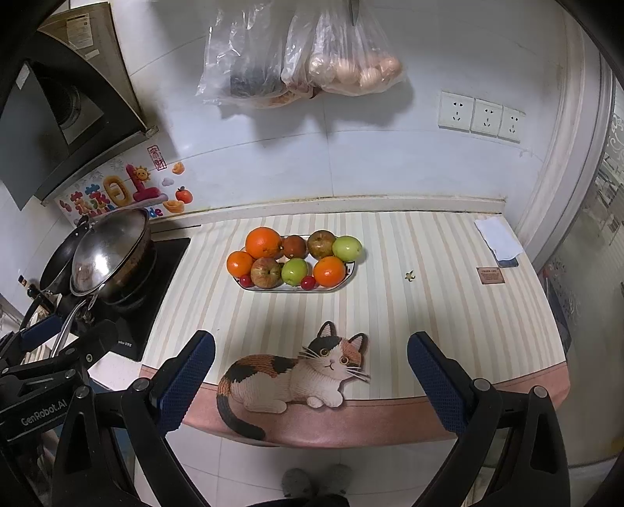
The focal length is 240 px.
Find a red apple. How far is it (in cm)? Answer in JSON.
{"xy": [265, 272], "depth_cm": 47.6}
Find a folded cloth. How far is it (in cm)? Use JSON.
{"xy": [499, 238], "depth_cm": 49.1}
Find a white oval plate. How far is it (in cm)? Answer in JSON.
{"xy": [350, 273], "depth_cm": 49.0}
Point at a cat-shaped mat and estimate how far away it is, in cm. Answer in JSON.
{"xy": [296, 374], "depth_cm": 39.8}
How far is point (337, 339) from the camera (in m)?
0.431
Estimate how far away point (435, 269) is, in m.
0.492
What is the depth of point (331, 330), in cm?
44.4
